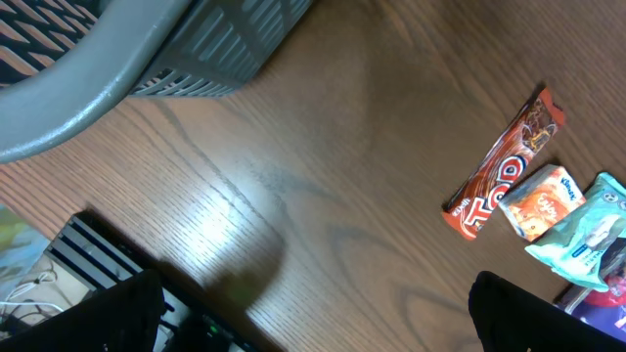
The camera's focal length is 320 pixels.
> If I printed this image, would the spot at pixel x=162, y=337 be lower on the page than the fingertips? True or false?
True.
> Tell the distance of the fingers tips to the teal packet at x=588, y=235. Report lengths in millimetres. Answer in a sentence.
The distance from the fingertips to the teal packet at x=588, y=235 is 375 millimetres.
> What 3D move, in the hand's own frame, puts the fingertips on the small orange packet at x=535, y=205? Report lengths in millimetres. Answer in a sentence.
Measured from the fingertips in the gripper frame, the small orange packet at x=535, y=205 lies 234 millimetres to the right, 103 millimetres down and 217 millimetres forward.
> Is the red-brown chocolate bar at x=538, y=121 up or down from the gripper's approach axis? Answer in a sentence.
In the gripper's frame, the vertical direction toward the red-brown chocolate bar at x=538, y=121 is down.
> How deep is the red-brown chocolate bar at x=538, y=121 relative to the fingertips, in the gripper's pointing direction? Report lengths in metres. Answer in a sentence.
Along the tool axis, the red-brown chocolate bar at x=538, y=121 sits beyond the tool tip by 0.258 metres.
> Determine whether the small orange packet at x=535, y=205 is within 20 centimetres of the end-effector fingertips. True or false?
false
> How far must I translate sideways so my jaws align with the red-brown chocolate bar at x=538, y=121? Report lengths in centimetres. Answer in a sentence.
The sideways correction needed to align the end effector with the red-brown chocolate bar at x=538, y=121 is 23.8 centimetres to the right.
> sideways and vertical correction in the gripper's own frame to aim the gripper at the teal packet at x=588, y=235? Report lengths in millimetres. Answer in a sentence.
In the gripper's frame, pointing the fingers straight at the teal packet at x=588, y=235 calls for a shift of 288 millimetres to the right and 129 millimetres down.
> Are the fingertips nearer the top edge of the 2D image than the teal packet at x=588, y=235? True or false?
False.
